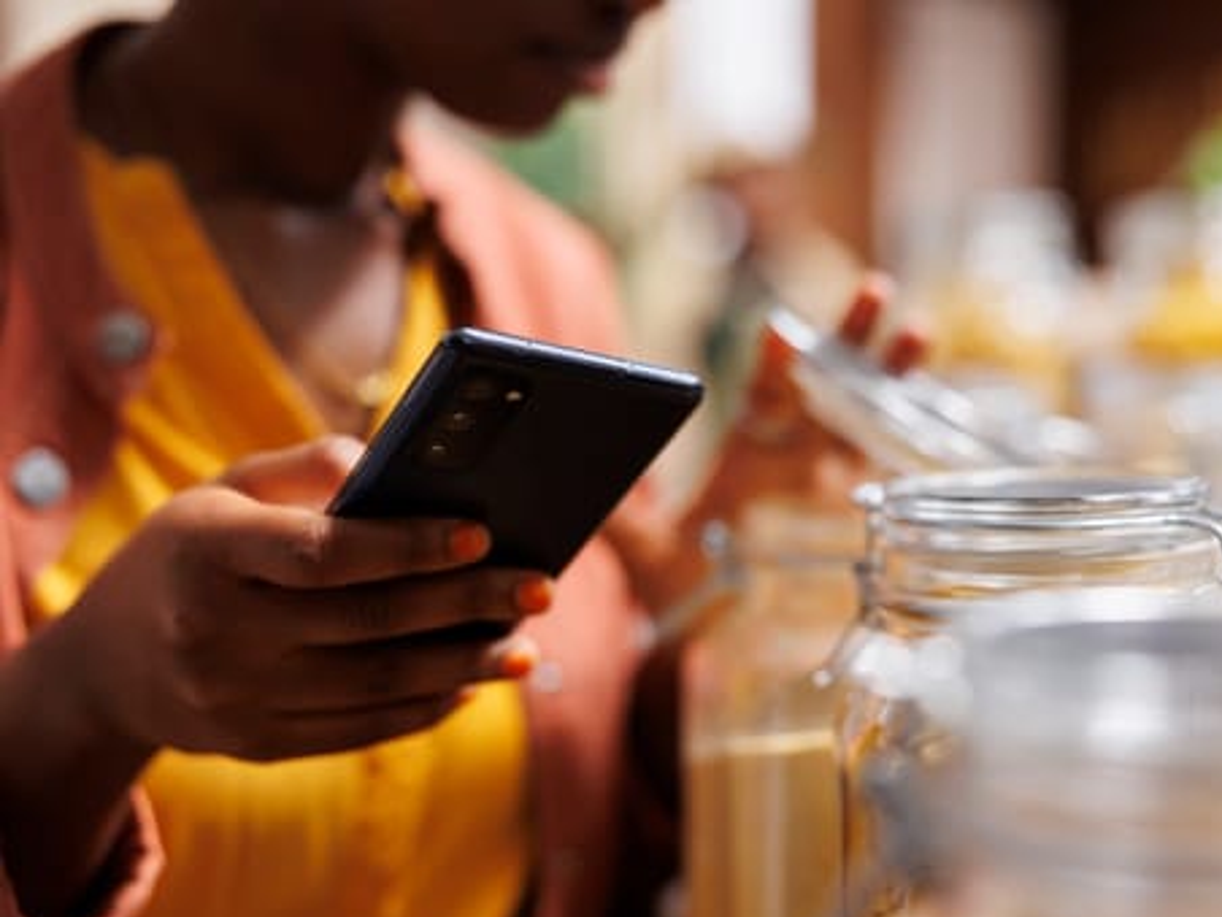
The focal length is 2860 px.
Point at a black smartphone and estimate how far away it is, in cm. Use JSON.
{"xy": [520, 442], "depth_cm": 76.4}
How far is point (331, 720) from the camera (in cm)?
80.2
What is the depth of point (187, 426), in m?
1.040
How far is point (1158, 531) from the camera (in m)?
0.751
